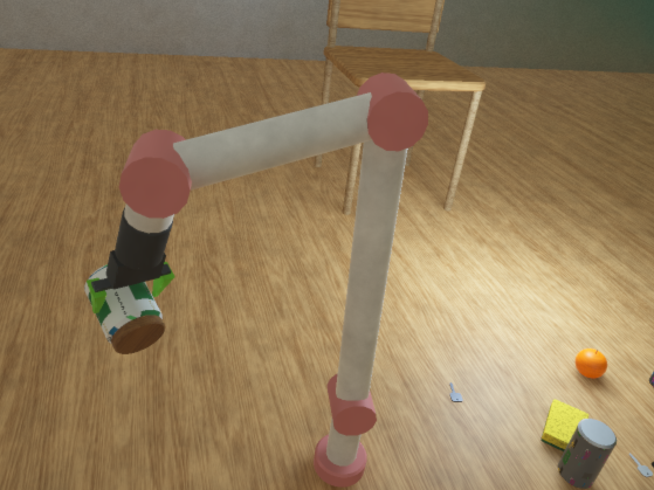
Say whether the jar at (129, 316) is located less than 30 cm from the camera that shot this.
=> No.
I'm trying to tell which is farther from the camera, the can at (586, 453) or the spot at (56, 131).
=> spot at (56, 131)
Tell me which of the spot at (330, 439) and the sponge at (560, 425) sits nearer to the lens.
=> spot at (330, 439)
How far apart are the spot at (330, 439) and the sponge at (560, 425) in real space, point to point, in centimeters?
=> 50.1
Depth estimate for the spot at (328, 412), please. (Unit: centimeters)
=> 113.5
